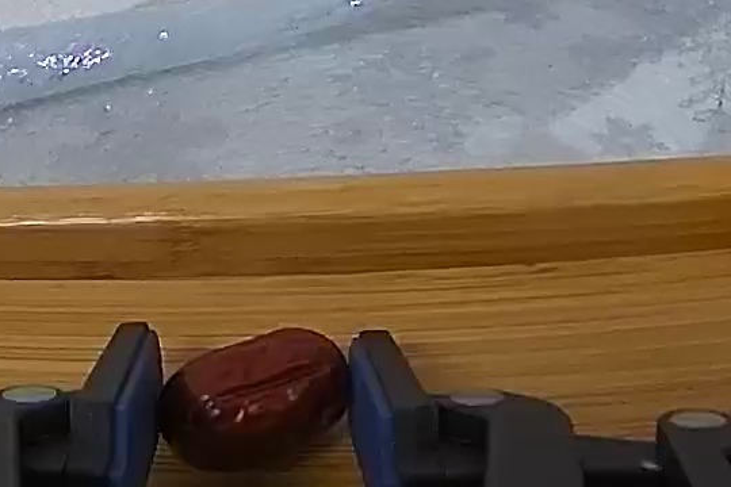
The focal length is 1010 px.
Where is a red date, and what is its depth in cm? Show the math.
Position in the image: (256, 397)
Edges: (236, 341), (276, 467)
Size in pixels = sqrt((276 - 236)^2 + (467 - 341)^2) = 132 px
Real size ≈ 1.9 cm
Depth = focal length * real size / size in pixels = 1010 * 1.9 / 132 = 14.5 cm
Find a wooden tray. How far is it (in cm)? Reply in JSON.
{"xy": [186, 211], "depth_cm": 19.7}
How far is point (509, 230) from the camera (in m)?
0.191
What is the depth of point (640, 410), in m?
0.166
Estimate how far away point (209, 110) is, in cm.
26.6
